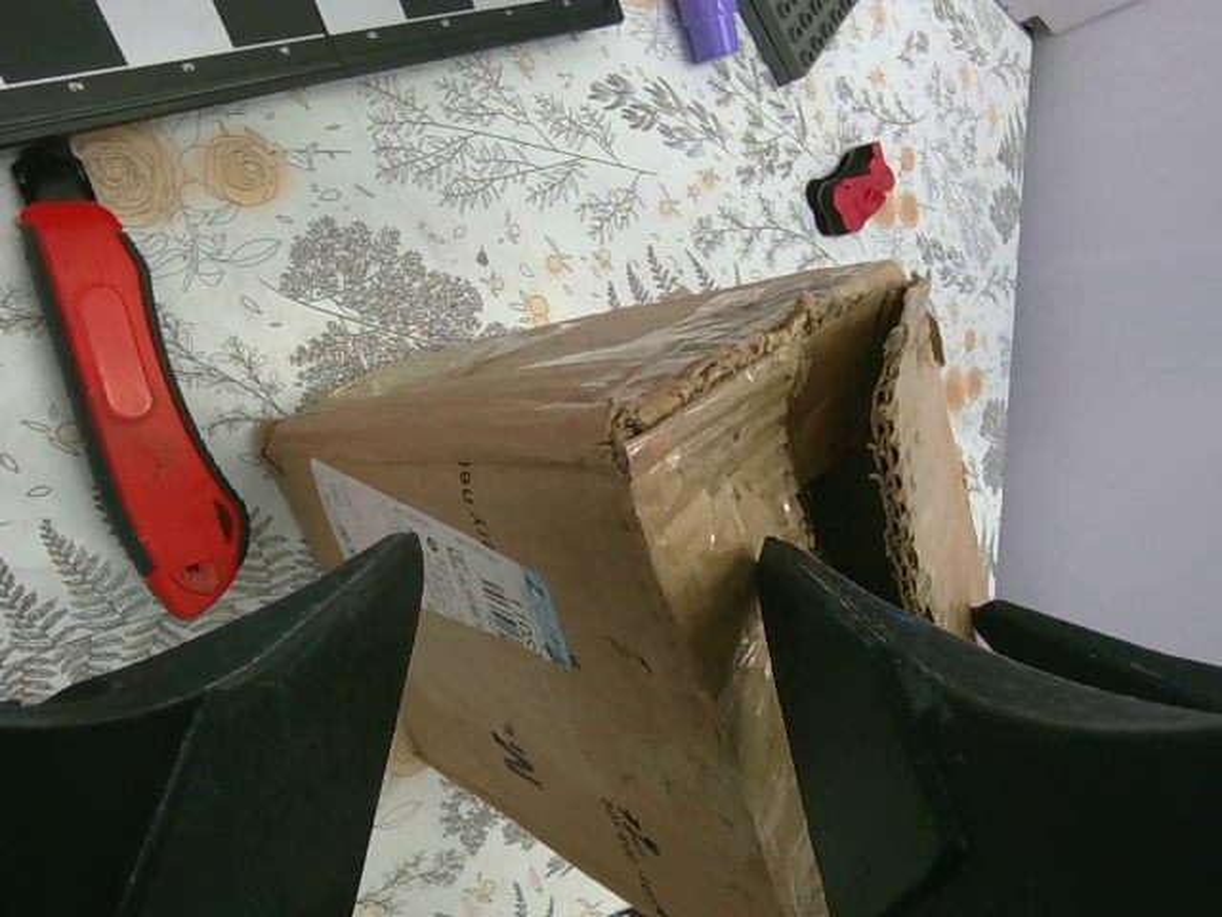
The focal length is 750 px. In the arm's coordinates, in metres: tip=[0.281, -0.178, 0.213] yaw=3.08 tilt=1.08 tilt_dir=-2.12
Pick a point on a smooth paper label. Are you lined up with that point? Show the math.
Smooth paper label: at (478, 587)
Going straight down, the gripper lands at: (589, 556)
Offset right in the image ~ 0.003 m
Offset up in the image ~ -0.012 m
Image right, in the arm's axes = (cos(yaw), sin(yaw)) = (cos(3.08), sin(3.08)) = (-0.998, 0.062)
Image up, in the arm's axes = (-sin(yaw), cos(yaw)) = (-0.062, -0.998)
Move = offset right * image right + offset up * image up = 0.003 * (-0.998, 0.062) + (-0.012) * (-0.062, -0.998) = (-0.002, 0.012) m
New position = tip + move = (0.281, -0.178) + (-0.002, 0.012) = (0.279, -0.166) m
Length of the move = sqrt((-0.002)**2 + 0.012**2) = 0.012 m
Lined up (within 0.02 m)? 0.012 < 0.02, so yes
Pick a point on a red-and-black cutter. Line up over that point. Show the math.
Red-and-black cutter: at (180, 520)
Going straight down, the gripper lands at: (589, 556)
Offset right in the image ~ -0.037 m
Offset up in the image ~ 0.000 m
Image right, in the arm's axes = (cos(yaw), sin(yaw)) = (cos(3.08), sin(3.08)) = (-0.998, 0.062)
Image up, in the arm's axes = (-sin(yaw), cos(yaw)) = (-0.062, -0.998)
Move = offset right * image right + offset up * image up = -0.037 * (-0.998, 0.062) + 0.000 * (-0.062, -0.998) = (0.037, -0.002) m
New position = tip + move = (0.281, -0.178) + (0.037, -0.002) = (0.318, -0.180) m
Length of the move = sqrt(0.037**2 + (-0.002)**2) = 0.037 m
Lined up to begin with (within 0.02 m)? 0.037 >= 0.02, so no
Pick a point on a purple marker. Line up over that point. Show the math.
Purple marker: at (707, 33)
Going straight down, the gripper lands at: (589, 556)
Offset right in the image ~ 0.217 m
Offset up in the image ~ 0.261 m
Image right, in the arm's axes = (cos(yaw), sin(yaw)) = (cos(3.08), sin(3.08)) = (-0.998, 0.062)
Image up, in the arm's axes = (-sin(yaw), cos(yaw)) = (-0.062, -0.998)
Move = offset right * image right + offset up * image up = 0.217 * (-0.998, 0.062) + 0.261 * (-0.062, -0.998) = (-0.233, -0.247) m
New position = tip + move = (0.281, -0.178) + (-0.233, -0.247) = (0.048, -0.425) m
Length of the move = sqrt((-0.233)**2 + (-0.247)**2) = 0.340 m
Lined up to begin with (within 0.02 m)? 0.340 >= 0.02, so no
